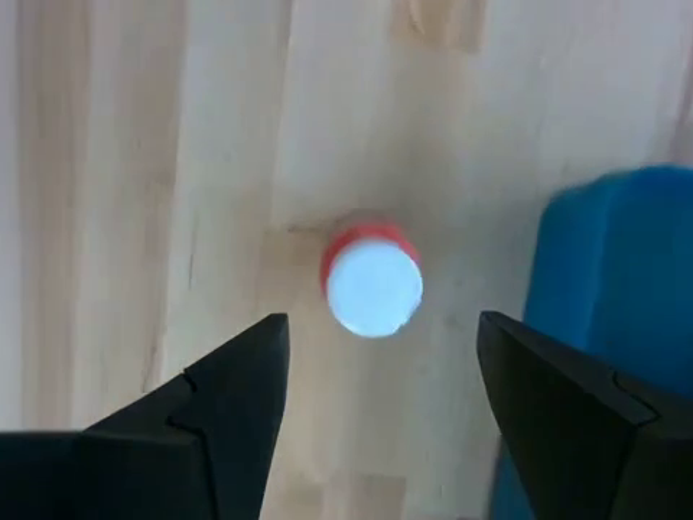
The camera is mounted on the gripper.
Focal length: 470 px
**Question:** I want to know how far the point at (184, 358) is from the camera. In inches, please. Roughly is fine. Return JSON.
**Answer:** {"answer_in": 9}

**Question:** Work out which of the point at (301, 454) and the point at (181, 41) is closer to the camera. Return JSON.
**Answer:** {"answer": "point at (181, 41)"}

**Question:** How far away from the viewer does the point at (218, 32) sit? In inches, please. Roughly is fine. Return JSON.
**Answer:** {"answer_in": 8}

